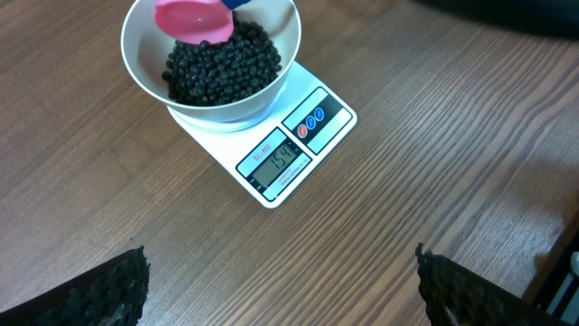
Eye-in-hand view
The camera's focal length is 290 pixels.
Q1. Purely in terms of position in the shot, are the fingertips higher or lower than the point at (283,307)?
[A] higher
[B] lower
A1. [A] higher

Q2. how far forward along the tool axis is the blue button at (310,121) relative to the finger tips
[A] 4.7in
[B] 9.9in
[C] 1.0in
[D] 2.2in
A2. [B] 9.9in

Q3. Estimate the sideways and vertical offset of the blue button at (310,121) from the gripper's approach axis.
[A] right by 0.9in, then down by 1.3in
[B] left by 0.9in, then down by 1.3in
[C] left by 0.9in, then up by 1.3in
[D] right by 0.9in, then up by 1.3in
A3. [A] right by 0.9in, then down by 1.3in

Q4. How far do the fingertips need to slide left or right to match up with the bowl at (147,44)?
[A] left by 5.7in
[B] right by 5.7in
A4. [A] left by 5.7in

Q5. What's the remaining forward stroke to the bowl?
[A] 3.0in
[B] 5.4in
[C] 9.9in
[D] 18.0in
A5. [C] 9.9in

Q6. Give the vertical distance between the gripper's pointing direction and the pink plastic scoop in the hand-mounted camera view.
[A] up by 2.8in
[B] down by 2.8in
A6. [A] up by 2.8in

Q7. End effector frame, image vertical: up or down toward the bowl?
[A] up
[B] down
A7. [A] up

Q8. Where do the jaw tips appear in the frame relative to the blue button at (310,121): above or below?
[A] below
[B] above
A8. [A] below

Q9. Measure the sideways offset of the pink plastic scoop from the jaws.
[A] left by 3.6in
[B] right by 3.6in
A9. [A] left by 3.6in

